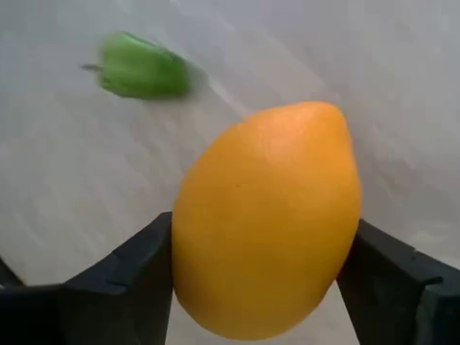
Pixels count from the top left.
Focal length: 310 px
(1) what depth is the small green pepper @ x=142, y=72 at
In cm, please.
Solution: 12.3cm
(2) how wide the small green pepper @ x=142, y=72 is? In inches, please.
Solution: 0.9in
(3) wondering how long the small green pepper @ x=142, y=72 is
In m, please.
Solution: 0.037m
